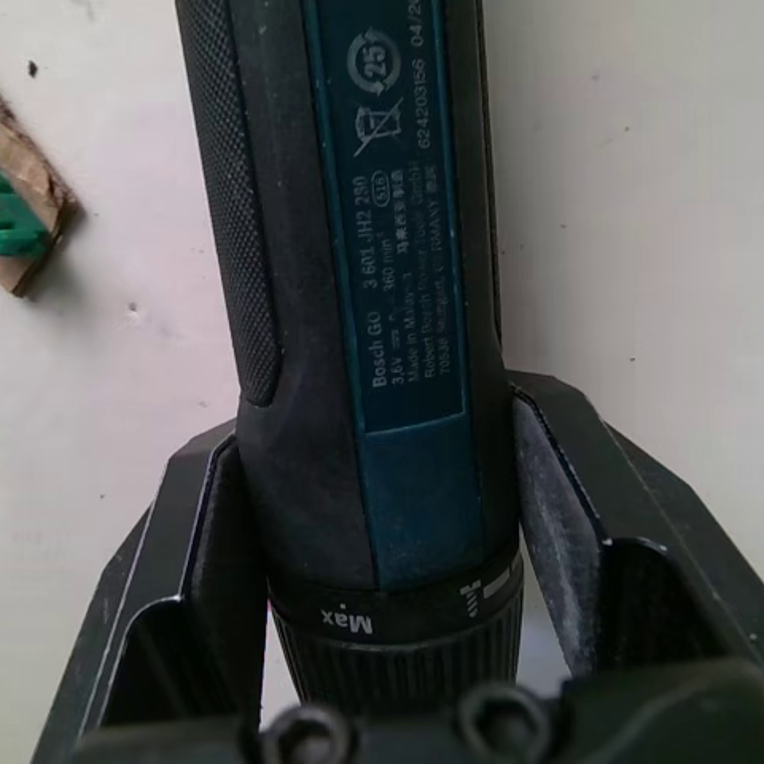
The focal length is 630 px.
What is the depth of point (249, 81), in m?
0.064
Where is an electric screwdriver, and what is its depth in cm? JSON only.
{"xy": [341, 110], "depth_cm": 6.4}
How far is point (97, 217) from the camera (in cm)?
11.2
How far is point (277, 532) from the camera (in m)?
0.080
